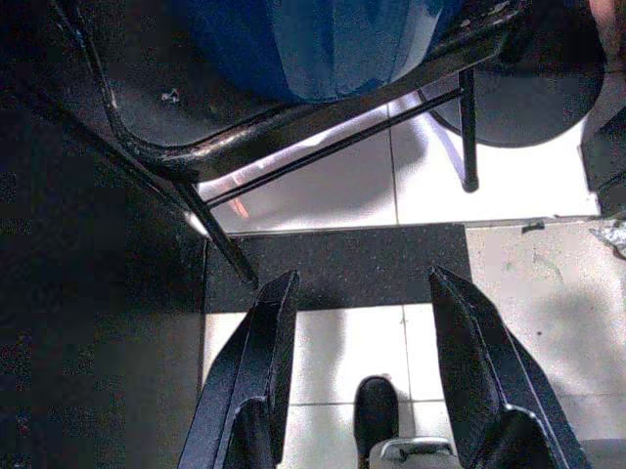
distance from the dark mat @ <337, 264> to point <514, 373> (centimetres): 60.0
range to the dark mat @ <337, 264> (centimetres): 67.1
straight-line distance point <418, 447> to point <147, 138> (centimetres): 33.4
